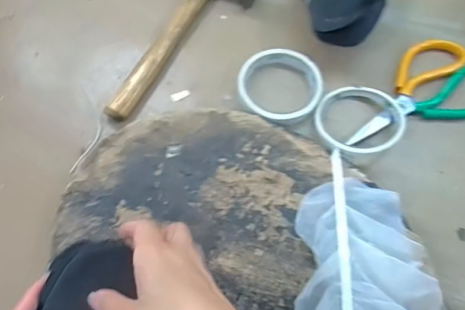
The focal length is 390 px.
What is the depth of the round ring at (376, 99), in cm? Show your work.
Endpoints: (313, 120), (406, 120)
Real span: about 9.7 cm
Span in the image = 406 - 313 = 93 px
Depth = focal length * real span / span in the image = 390 * 9.7 / 93 = 40.7 cm
